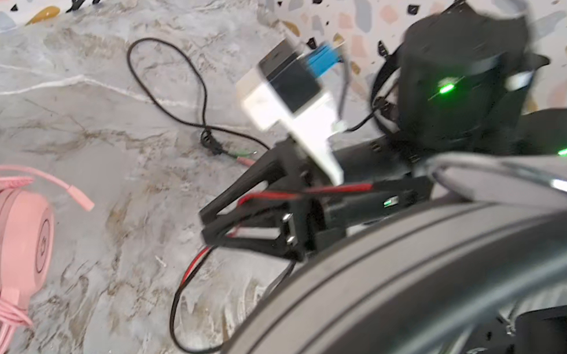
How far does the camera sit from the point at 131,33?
2.028ft

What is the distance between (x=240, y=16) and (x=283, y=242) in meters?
0.568

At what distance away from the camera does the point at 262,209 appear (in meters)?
0.281

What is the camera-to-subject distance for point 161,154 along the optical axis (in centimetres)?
52.4

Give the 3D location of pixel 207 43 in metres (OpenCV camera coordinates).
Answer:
(-0.139, -0.216, 0.677)

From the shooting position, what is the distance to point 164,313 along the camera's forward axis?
417mm

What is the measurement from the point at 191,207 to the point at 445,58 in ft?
1.140

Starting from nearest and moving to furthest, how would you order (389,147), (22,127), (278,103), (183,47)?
1. (278,103)
2. (389,147)
3. (22,127)
4. (183,47)

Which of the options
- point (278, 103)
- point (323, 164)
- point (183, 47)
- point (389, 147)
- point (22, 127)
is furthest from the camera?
point (183, 47)

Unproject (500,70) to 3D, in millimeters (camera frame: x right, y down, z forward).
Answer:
(115, -53, 246)

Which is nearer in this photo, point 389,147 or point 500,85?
point 500,85

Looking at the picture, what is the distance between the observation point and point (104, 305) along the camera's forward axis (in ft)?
1.290

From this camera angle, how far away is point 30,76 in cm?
49.9

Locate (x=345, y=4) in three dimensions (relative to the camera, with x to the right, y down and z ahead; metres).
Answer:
(0.104, -0.300, 0.784)

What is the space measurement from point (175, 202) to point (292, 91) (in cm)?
30.3

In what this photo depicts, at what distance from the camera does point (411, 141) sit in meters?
0.284

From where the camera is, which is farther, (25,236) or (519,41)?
(25,236)

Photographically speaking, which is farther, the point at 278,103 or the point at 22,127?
the point at 22,127

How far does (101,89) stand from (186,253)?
265 millimetres

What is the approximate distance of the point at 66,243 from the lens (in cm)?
40.8

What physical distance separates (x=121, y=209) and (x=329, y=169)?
0.294 m

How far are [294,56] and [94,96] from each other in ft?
1.326

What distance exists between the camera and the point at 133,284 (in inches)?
16.48
